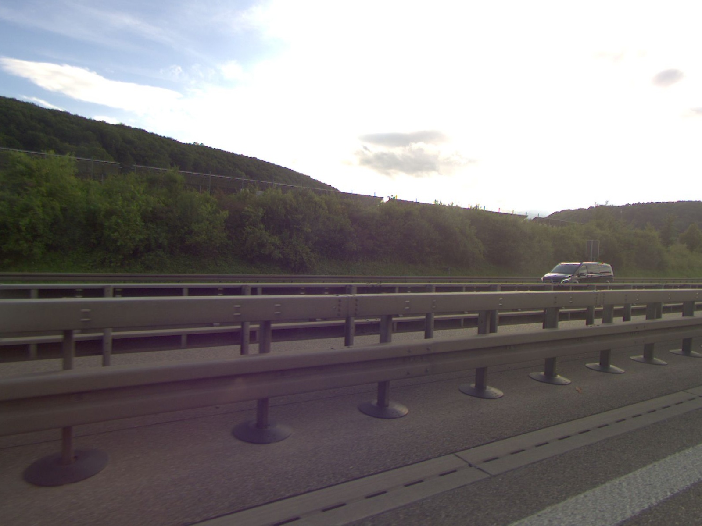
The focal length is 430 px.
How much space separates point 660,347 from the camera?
308 inches

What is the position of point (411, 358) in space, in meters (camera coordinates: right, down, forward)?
(0.55, 0.84, 3.96)

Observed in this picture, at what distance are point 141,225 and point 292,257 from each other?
29.1 feet

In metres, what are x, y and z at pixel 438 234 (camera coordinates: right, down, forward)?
(7.25, -2.25, 36.21)

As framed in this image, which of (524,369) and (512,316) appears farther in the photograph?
(512,316)

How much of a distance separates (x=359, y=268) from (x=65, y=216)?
17.7m

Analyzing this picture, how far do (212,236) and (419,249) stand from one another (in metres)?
17.3

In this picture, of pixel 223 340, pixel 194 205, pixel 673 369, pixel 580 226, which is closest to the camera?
pixel 223 340

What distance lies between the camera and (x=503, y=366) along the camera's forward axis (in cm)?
594

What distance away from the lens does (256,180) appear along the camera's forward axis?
35575mm

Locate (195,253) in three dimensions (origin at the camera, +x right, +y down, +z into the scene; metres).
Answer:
(-9.37, -0.58, 25.78)

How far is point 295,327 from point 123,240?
20222mm

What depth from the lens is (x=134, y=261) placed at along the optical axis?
75.8ft

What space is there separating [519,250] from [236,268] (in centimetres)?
2630

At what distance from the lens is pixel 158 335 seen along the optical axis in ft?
14.5

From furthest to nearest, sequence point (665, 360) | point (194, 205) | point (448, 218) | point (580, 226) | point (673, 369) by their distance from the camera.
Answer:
point (580, 226) → point (448, 218) → point (194, 205) → point (665, 360) → point (673, 369)

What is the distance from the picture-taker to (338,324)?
17.8 ft

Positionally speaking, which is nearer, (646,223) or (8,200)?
(8,200)

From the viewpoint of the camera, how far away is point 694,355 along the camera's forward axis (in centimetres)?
735

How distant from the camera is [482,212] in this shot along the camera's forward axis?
40.7 metres

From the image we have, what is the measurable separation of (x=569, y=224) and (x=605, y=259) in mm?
6286

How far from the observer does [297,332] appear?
519 cm

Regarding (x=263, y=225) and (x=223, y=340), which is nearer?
(x=223, y=340)
